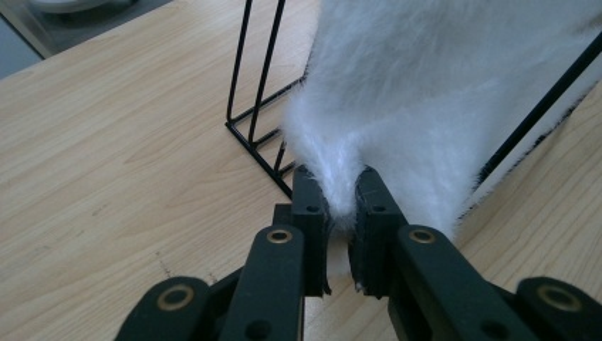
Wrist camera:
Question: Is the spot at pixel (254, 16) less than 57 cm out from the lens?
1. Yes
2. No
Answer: 1

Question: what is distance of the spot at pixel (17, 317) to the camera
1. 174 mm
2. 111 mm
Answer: 1

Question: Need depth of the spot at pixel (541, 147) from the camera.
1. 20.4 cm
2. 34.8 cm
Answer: 1

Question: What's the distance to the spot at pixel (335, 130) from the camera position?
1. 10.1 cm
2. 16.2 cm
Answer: 1

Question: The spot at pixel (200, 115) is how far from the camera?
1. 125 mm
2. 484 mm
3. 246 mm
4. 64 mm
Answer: 3

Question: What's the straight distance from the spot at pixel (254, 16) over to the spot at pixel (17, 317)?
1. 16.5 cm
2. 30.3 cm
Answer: 2

